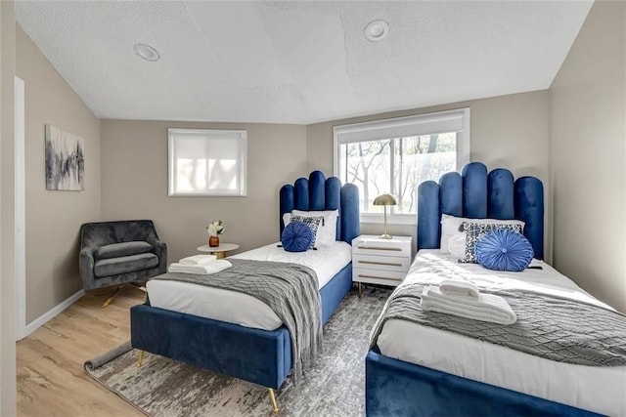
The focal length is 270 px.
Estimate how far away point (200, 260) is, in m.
2.03
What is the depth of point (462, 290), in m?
1.32
